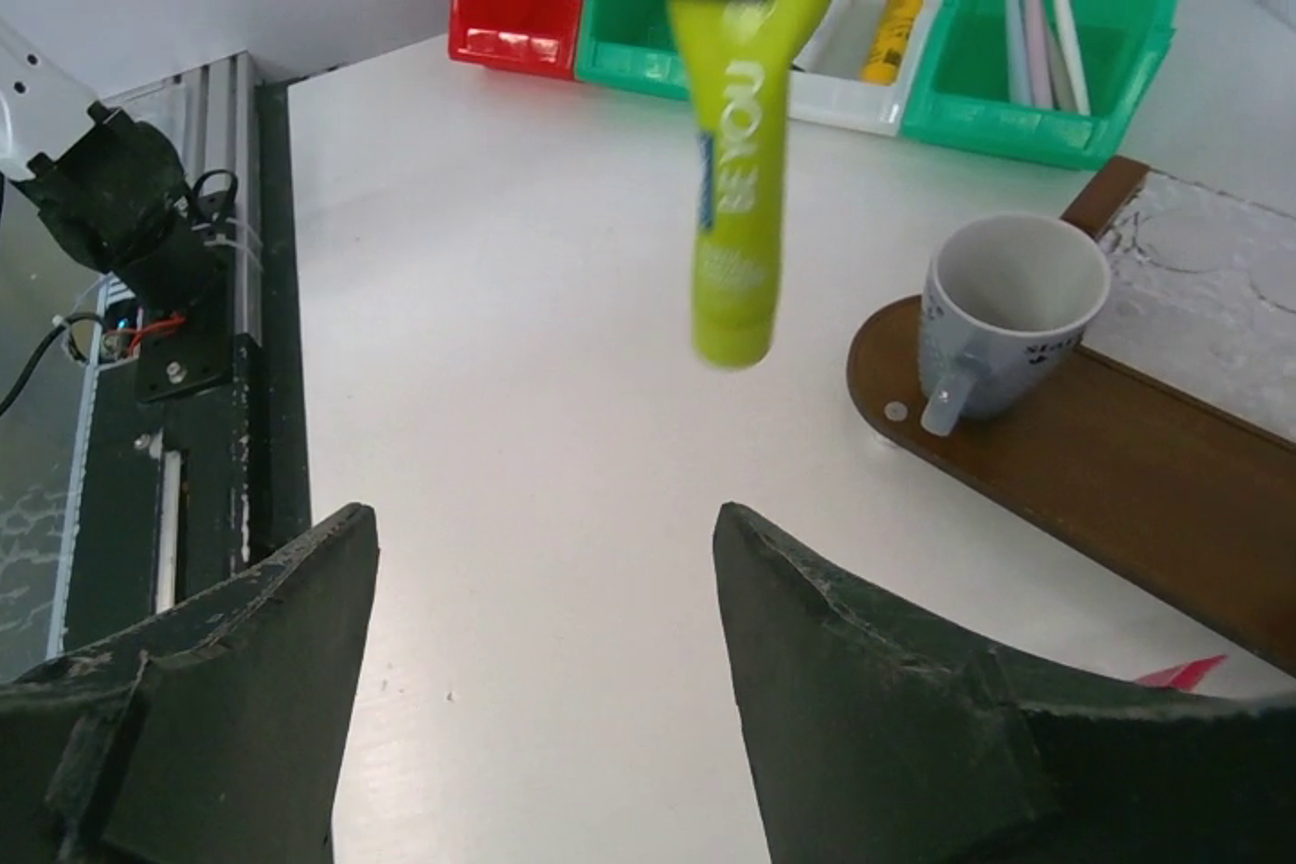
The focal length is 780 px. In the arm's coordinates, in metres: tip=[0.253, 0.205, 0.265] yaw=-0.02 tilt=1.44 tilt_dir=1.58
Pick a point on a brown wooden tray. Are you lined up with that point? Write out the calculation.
Brown wooden tray: at (1161, 485)
Spot straight below the gripper: (672, 744)
Gap right in the image ≈ 0.238 m
Gap up in the image ≈ 0.099 m
Image right, in the arm's axes = (cos(yaw), sin(yaw)) = (cos(-0.02), sin(-0.02)) = (1.000, -0.020)
Image up, in the arm's axes = (-sin(yaw), cos(yaw)) = (0.020, 1.000)
Move = gap right · image right + gap up · image up = 0.238 · (1.000, -0.020) + 0.099 · (0.020, 1.000) = (0.240, 0.094) m
Goal = tip + move = (0.253, 0.205) + (0.240, 0.094) = (0.493, 0.299) m
Length of the move = √(0.240² + 0.094²) = 0.258 m
Lined up (within 0.02 m)? 0.258 ≥ 0.02, so no
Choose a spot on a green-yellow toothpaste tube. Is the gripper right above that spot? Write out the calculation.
Green-yellow toothpaste tube: at (742, 36)
Spot straight below the gripper: (672, 744)
Gap right in the image ≈ 0.054 m
Gap up in the image ≈ 0.122 m
Image right, in the arm's axes = (cos(yaw), sin(yaw)) = (cos(-0.02), sin(-0.02)) = (1.000, -0.020)
Image up, in the arm's axes = (-sin(yaw), cos(yaw)) = (0.020, 1.000)
Move = gap right · image right + gap up · image up = 0.054 · (1.000, -0.020) + 0.122 · (0.020, 1.000) = (0.056, 0.121) m
Goal = tip + move = (0.253, 0.205) + (0.056, 0.121) = (0.309, 0.326) m
Length of the move = √(0.056² + 0.121²) = 0.133 m
Lined up (within 0.02 m)? 0.133 ≥ 0.02, so no
